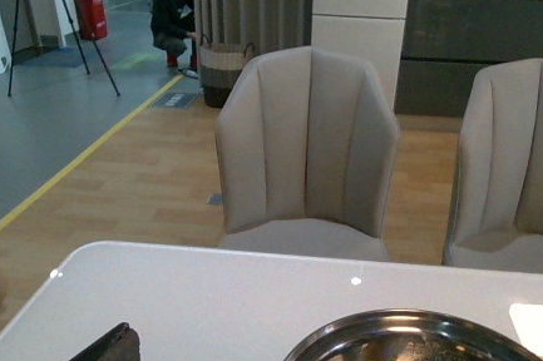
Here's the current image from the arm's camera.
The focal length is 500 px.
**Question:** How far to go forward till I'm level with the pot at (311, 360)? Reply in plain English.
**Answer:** Along where the gripper points, the separation between its tips and the pot at (311, 360) is 229mm.

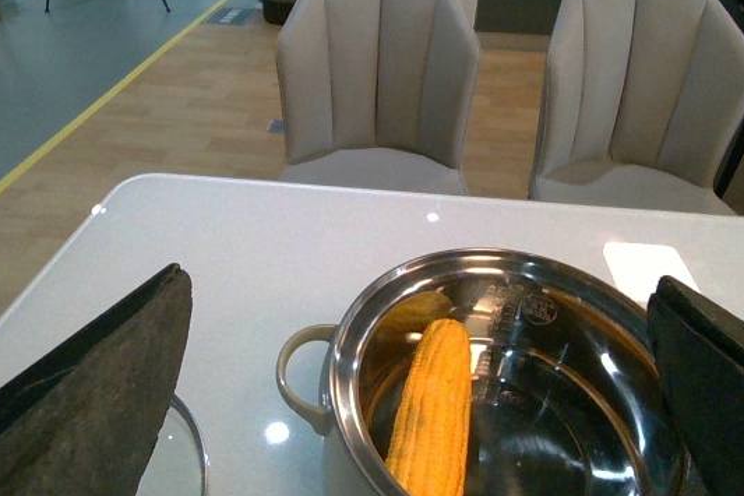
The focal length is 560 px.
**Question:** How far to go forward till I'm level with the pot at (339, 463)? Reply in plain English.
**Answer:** Along where the gripper points, the separation between its tips and the pot at (339, 463) is 121mm.

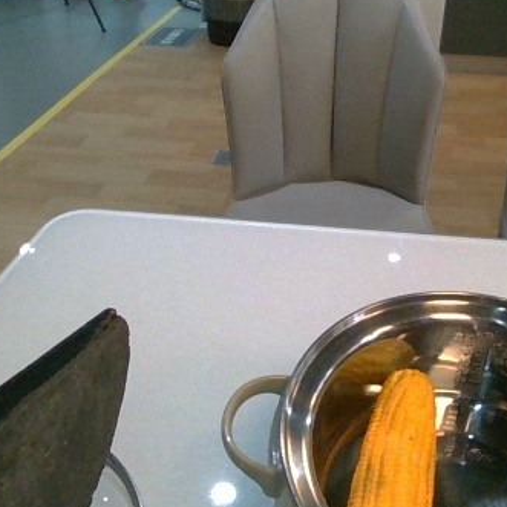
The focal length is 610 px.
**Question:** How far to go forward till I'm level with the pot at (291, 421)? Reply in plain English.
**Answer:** Along where the gripper points, the separation between its tips and the pot at (291, 421) is 173mm.

